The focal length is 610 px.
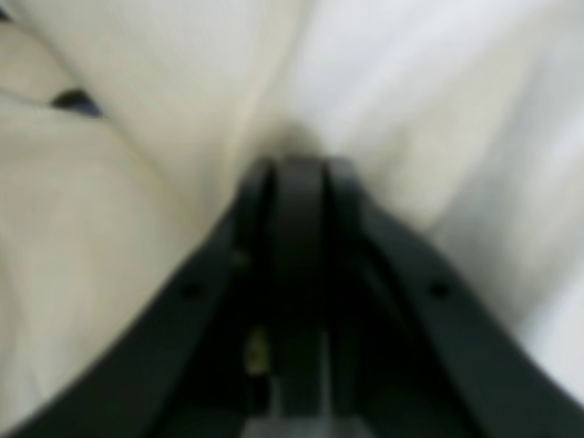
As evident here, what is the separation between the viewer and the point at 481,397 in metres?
0.066

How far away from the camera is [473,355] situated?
0.237 ft

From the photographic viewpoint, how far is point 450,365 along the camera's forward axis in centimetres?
7.1

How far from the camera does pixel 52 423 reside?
2.52 inches

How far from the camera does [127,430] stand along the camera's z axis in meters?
0.063

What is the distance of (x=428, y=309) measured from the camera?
81 mm

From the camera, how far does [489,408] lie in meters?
0.064

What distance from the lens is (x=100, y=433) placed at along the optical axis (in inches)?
2.46
